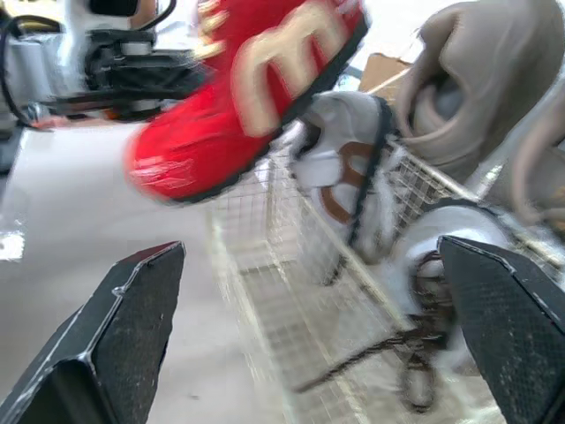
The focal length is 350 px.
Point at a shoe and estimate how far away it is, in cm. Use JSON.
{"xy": [481, 71], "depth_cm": 19.4}
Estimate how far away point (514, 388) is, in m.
0.069
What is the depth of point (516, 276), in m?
0.071
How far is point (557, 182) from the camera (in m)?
0.181
